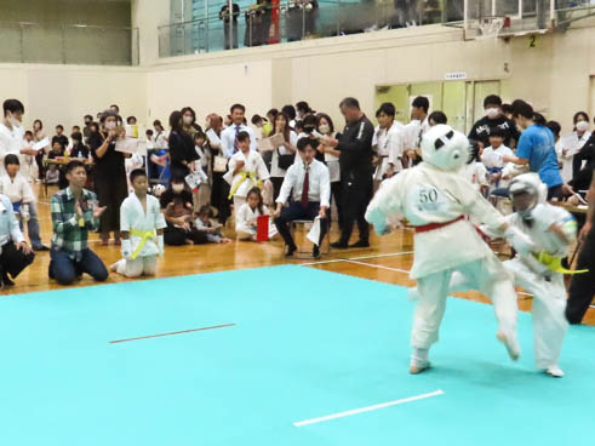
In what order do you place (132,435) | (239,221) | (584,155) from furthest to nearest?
(239,221), (584,155), (132,435)

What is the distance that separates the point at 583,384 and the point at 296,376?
1.76 metres

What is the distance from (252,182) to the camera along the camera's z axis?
1151cm

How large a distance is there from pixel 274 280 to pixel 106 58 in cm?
1788

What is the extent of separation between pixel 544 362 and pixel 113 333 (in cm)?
309

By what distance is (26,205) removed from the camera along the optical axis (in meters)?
9.21

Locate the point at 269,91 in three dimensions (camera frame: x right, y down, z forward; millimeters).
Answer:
(-678, -2978, 20049)

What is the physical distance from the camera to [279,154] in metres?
12.4

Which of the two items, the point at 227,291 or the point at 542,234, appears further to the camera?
the point at 227,291

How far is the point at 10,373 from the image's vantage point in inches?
216

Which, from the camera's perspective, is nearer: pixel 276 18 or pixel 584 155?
pixel 584 155

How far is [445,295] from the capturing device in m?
5.76

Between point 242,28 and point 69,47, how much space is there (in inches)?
232

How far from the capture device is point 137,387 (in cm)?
528

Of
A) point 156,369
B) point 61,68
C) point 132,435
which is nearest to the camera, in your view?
point 132,435

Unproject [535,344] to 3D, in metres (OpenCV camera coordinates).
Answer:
(1.49, 0.78, 5.75)

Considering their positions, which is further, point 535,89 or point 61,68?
point 61,68

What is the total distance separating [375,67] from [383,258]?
8.51 metres

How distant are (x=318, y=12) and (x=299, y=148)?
373 inches

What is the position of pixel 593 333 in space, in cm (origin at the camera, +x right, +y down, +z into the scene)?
(224, 86, 698)

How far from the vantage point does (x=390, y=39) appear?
58.0 feet

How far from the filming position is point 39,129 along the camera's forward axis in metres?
21.2

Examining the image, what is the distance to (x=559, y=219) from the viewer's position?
5785mm
